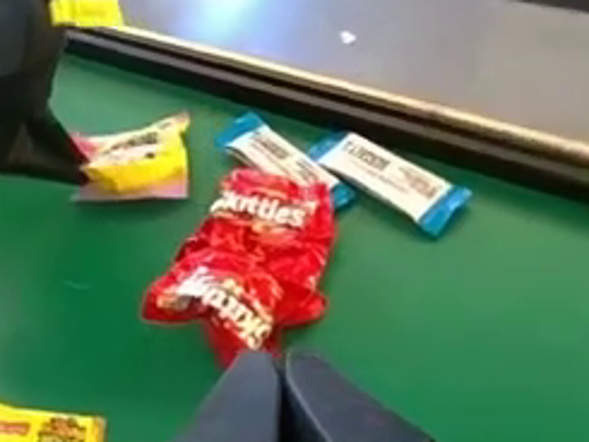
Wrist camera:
Relative to the camera, point (448, 291) sits at a depth of 40 centimetres.
Between point (181, 121) and point (265, 205), the one that lies farther from the camera is point (181, 121).
Measured from the camera, point (539, 66) sits behind point (272, 260) by 137 centimetres.
In the real scene, point (181, 121) and point (539, 66) are separated by 144 centimetres, point to point.
In this image, the depth of point (385, 42) is roughly 192 centimetres.
A straight line from point (448, 291) to point (272, 260) would be 9 centimetres long.
Seen from the camera, point (195, 66) lies at a depth of 53 centimetres.
